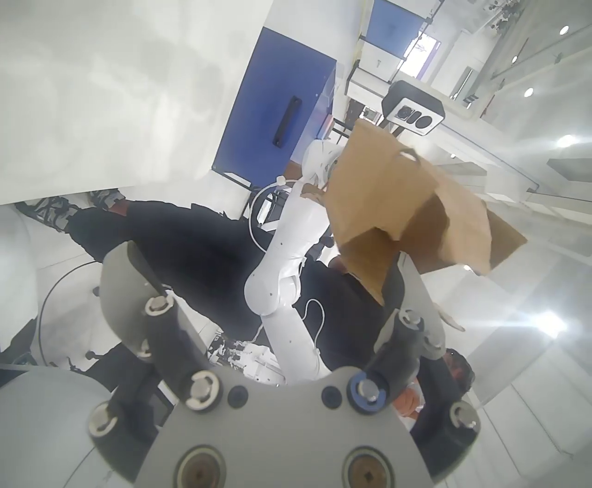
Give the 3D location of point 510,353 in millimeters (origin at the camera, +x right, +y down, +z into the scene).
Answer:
(4380, 2156, 3990)

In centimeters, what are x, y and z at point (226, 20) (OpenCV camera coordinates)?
(-10.4, -38.3, 35.5)

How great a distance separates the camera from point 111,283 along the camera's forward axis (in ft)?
0.275

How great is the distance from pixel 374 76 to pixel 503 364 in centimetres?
675.9

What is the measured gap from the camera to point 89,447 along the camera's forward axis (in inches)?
10.24

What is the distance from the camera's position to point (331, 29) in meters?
2.760

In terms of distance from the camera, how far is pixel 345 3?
2661 millimetres

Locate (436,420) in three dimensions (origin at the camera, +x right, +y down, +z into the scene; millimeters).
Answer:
(47, 56, 66)

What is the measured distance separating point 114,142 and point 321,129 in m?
0.992

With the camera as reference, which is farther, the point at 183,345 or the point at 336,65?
the point at 336,65

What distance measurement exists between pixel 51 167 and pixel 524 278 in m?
6.595

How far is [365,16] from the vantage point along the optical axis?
3.592m

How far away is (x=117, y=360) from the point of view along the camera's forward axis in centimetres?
115.8

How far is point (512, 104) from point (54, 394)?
7591mm

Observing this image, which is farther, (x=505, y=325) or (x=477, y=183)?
(x=477, y=183)

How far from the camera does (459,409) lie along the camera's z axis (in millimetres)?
66

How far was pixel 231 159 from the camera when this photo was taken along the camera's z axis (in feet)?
2.245

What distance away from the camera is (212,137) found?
505mm

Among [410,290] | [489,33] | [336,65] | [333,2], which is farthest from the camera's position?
[489,33]

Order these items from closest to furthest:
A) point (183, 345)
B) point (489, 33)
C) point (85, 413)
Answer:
point (183, 345) → point (85, 413) → point (489, 33)

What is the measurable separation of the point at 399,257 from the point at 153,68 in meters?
0.385

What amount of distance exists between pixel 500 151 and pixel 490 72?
1756mm

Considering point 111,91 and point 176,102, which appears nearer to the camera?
point 111,91
